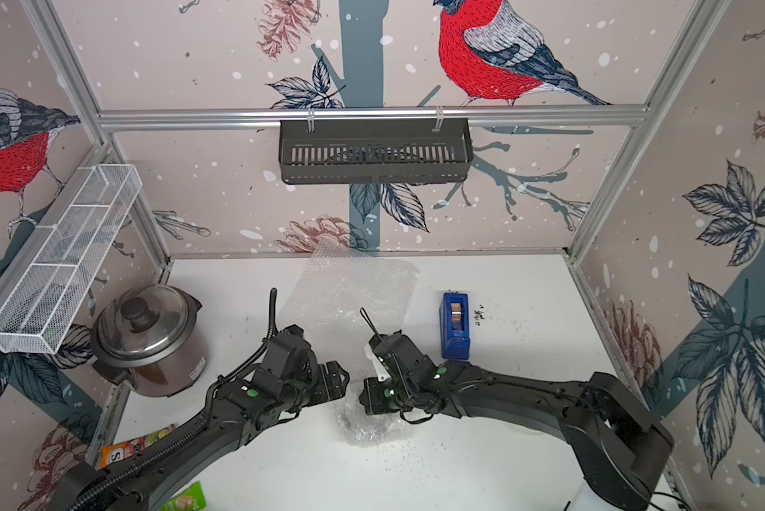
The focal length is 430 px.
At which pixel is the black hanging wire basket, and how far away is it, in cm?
(332, 154), 108.3 cm
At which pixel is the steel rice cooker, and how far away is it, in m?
(149, 338), 0.866 m
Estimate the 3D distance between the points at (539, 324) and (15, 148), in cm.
116.2
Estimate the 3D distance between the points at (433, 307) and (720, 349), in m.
0.564
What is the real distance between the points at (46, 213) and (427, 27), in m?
0.812
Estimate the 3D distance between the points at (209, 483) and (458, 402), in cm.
54.0
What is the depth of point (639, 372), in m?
1.011
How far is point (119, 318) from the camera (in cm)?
84.7
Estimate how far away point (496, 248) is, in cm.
128.3
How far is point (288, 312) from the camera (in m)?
1.116
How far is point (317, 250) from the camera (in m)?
1.232
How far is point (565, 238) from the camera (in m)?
1.234
